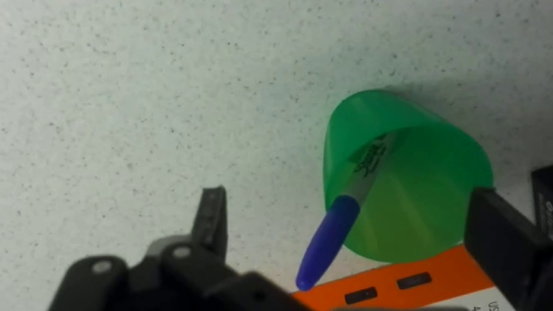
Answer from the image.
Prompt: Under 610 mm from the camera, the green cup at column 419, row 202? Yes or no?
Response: yes

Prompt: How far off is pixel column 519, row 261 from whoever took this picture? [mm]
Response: 132 mm from the camera.

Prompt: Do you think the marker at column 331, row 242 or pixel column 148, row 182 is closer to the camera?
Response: The marker at column 331, row 242 is the nearer one.

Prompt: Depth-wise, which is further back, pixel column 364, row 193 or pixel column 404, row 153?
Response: I think pixel column 404, row 153.

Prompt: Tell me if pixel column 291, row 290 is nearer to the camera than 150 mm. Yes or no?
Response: no

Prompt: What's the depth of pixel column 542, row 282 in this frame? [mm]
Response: Roughly 99 mm.

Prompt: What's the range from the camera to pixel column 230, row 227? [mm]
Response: I'd estimate 316 mm.

